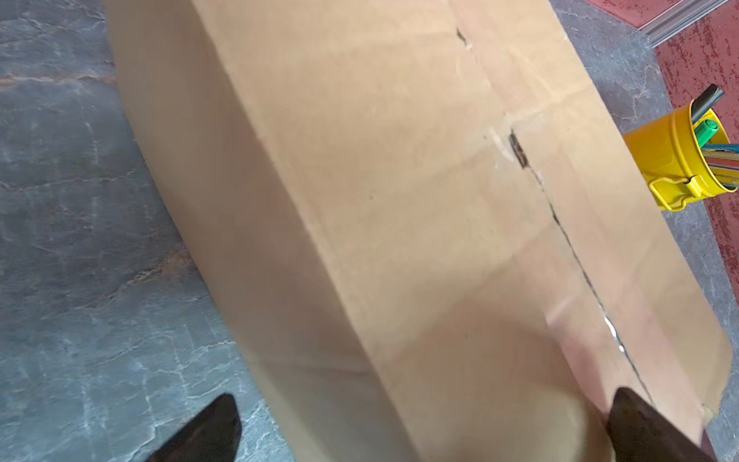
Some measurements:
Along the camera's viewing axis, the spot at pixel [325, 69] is 8.3 cm out.
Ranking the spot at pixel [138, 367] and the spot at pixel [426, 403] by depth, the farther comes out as the spot at pixel [138, 367].
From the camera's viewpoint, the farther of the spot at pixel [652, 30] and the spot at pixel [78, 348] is the spot at pixel [652, 30].
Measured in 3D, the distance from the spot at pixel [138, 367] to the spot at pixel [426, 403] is 17.4 cm.
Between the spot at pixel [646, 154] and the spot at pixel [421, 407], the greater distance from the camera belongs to the spot at pixel [646, 154].
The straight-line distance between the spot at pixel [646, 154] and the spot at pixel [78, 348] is 44.9 cm.
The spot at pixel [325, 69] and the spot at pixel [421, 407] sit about 6.9 cm from each other.
